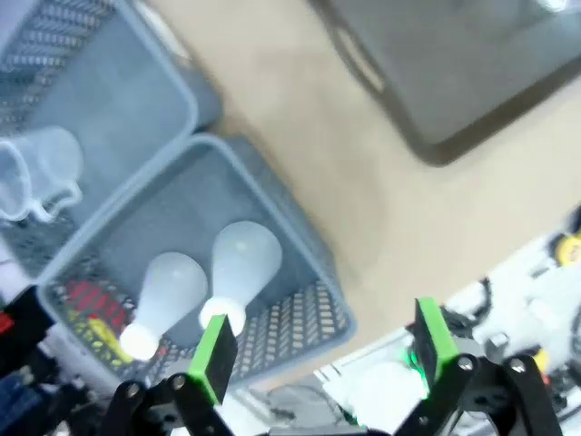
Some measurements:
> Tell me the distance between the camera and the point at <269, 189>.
The camera is 28.3 centimeters from the point at <269, 189>.
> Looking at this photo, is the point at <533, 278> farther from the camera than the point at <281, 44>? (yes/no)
Yes
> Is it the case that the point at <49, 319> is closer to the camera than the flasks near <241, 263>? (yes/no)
No
